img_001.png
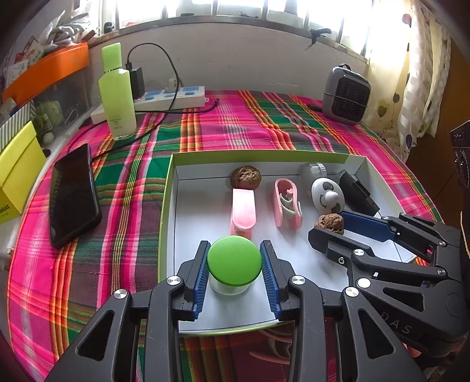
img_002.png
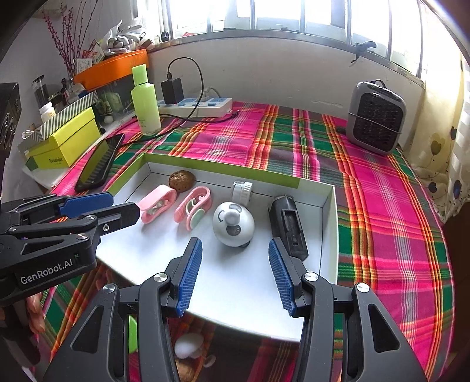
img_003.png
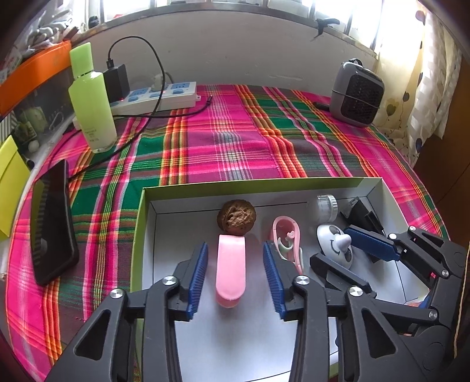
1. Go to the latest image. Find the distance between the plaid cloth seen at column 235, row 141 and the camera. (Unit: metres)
0.209
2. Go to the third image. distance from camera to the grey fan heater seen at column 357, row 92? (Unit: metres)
0.242
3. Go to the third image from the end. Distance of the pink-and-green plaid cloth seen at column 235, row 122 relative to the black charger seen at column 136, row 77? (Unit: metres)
0.221
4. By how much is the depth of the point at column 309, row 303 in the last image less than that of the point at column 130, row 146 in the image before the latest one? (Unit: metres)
0.253
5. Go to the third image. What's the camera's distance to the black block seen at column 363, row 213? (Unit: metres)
0.139
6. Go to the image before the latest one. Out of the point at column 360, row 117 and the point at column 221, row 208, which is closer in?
point at column 221, row 208
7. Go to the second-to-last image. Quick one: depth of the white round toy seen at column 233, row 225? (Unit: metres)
0.157
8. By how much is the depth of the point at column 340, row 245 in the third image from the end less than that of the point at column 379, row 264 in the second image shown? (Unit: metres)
0.026
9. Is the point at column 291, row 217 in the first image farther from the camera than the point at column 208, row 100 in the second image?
No.
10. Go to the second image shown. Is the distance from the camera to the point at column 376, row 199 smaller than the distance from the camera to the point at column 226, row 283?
No.
